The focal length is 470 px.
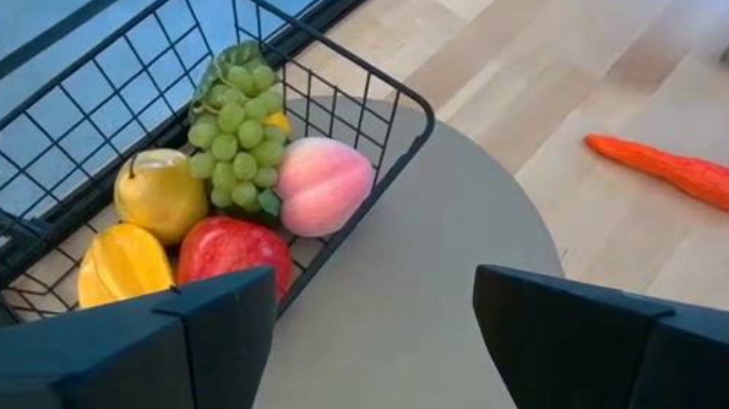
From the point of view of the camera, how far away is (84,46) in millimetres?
1542

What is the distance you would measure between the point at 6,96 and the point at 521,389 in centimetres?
184.0

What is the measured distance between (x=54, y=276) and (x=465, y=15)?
1.557ft

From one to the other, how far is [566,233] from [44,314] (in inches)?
17.15

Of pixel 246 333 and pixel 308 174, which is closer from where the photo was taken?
pixel 246 333

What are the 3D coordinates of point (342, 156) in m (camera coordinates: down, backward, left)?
(-0.035, -0.349, 0.017)

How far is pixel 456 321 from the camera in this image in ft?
1.227

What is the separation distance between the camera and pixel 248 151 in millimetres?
332

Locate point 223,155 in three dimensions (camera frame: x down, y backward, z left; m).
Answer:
(-0.035, -0.324, 0.100)

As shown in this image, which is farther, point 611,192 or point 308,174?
point 611,192

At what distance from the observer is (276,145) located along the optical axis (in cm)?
33.6

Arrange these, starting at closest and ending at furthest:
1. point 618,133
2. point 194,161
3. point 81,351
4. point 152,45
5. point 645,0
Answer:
point 81,351 < point 194,161 < point 618,133 < point 645,0 < point 152,45

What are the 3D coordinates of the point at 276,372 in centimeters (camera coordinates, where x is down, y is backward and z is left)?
(12.7, -34.8, 6.7)

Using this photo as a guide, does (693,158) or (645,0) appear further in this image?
(645,0)

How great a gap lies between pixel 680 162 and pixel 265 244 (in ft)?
1.199

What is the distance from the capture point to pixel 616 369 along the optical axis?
7.1 centimetres

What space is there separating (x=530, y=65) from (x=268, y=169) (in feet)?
1.007

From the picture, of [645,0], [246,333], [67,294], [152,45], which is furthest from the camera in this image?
[152,45]

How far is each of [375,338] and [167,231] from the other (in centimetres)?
17.8

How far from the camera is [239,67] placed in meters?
0.344

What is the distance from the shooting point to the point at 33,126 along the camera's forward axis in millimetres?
1371

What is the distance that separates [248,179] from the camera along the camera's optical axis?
0.331 metres

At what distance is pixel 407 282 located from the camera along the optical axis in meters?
0.385
